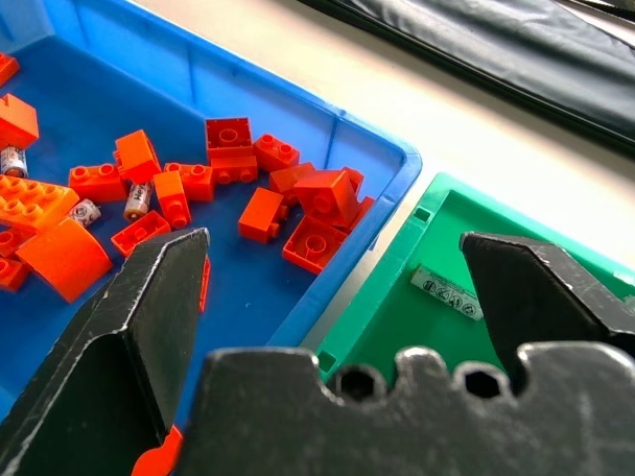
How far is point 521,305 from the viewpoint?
0.253 ft

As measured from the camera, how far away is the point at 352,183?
24.4 centimetres

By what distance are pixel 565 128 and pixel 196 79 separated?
0.29 metres

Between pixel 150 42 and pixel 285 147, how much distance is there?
0.12 metres

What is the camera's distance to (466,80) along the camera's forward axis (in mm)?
361

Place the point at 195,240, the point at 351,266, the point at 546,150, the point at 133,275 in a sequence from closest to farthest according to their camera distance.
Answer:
1. the point at 133,275
2. the point at 195,240
3. the point at 351,266
4. the point at 546,150

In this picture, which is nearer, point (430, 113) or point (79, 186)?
point (79, 186)

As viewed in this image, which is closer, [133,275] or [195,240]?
[133,275]

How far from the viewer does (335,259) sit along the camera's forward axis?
18.7 centimetres

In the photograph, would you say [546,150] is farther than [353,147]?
Yes

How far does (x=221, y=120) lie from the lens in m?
0.27

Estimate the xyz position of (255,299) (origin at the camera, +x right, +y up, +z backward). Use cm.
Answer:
(-3.4, -3.4, -22.8)

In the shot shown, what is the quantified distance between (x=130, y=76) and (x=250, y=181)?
142mm

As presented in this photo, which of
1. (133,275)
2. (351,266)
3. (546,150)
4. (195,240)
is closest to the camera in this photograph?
(133,275)

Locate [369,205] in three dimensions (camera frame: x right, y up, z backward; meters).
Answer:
(0.031, 0.020, -0.246)

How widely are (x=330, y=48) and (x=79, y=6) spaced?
20.1cm

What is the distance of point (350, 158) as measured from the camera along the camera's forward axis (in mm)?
247

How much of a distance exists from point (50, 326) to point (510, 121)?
1.155ft

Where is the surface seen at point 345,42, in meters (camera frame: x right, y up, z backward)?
(0.025, 0.180, -0.376)

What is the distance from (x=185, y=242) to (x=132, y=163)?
0.19 metres

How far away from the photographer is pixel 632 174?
0.32 m

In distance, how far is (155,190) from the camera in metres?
0.26

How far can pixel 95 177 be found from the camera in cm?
24.5
